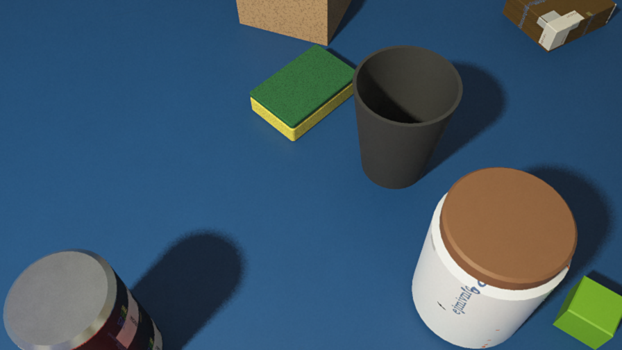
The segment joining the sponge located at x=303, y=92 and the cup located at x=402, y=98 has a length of 10 centimetres.
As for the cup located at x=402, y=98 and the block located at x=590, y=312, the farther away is the cup.
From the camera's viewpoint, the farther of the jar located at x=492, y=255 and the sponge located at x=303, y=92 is the sponge.
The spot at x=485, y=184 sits 36 centimetres from the camera.
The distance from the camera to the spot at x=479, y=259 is 33 centimetres.
